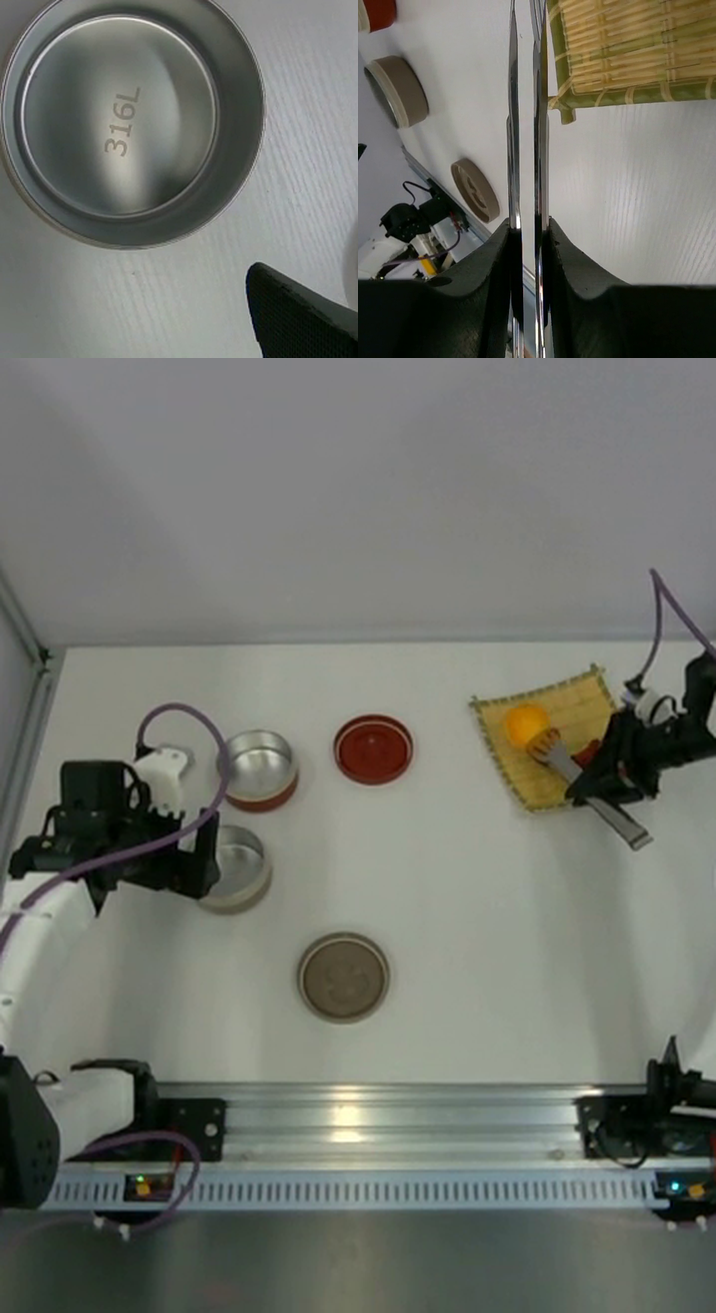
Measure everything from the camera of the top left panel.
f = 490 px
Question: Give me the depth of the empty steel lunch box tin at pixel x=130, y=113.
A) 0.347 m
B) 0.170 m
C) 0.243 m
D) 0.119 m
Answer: C

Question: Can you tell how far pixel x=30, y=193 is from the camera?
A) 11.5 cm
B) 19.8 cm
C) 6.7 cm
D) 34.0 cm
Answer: B

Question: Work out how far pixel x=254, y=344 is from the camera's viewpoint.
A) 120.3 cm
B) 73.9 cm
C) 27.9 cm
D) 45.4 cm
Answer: C

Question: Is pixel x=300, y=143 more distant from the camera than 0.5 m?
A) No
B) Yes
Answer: A

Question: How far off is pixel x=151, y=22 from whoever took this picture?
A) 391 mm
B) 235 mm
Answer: B

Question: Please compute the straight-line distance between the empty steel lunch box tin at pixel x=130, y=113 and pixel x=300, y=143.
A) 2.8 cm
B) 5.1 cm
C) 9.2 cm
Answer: C

